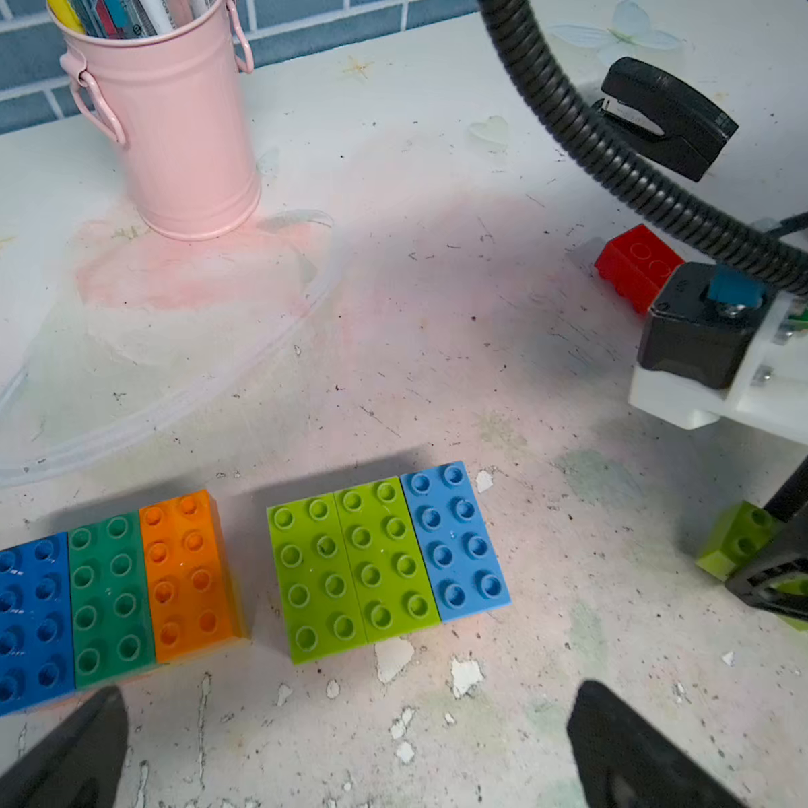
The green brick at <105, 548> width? 3.2cm
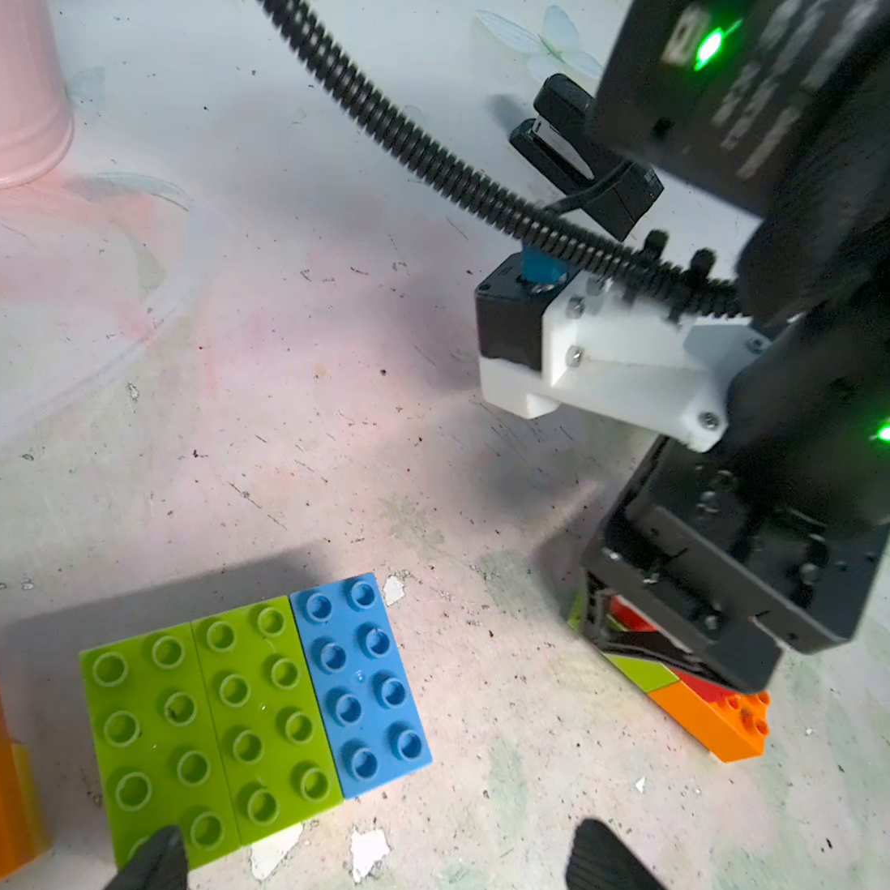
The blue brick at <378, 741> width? 3.0cm
